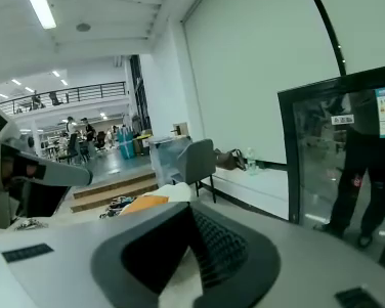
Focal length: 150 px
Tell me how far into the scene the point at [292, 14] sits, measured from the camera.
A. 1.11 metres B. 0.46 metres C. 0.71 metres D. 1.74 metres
C.
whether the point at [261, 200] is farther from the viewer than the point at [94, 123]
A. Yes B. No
B.
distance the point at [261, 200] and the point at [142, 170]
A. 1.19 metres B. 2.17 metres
B.
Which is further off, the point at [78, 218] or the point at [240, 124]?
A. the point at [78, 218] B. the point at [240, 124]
A.
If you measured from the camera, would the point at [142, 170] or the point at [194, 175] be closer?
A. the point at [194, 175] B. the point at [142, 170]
A.
